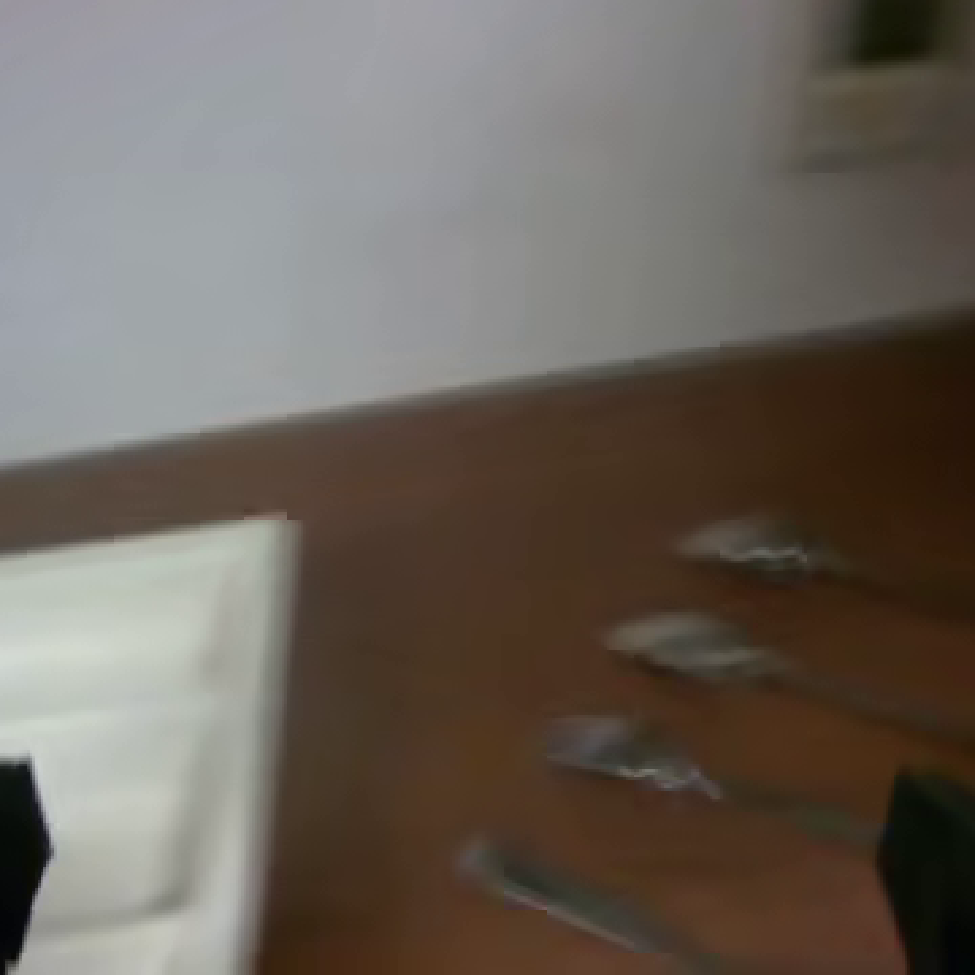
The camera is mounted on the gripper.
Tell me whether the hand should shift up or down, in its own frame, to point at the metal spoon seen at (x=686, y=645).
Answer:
down
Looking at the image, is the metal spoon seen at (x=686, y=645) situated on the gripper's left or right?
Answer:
right
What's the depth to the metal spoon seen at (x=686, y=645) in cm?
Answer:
42.4 centimeters
